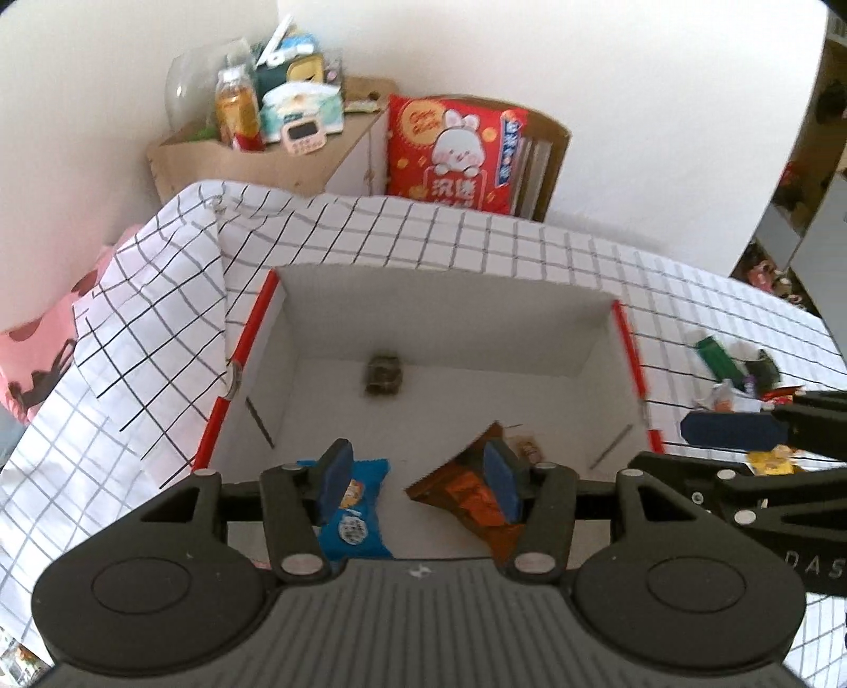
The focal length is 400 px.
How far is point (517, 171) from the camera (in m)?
0.97
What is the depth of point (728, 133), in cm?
76.6
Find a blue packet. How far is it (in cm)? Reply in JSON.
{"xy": [355, 522], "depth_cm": 23.7}
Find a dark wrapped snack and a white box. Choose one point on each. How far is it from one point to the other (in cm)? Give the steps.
Dark wrapped snack: pixel (384, 373), depth: about 33.1 cm
White box: pixel (440, 313), depth: about 31.8 cm
Offset across the image: about 6.7 cm
Depth offset = 33.1 - 31.8 = 1.3 cm
Total distance = sqrt(offset across the image^2 + depth offset^2) = sqrt(6.7^2 + 1.3^2) = 6.8 cm
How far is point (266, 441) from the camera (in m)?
0.28
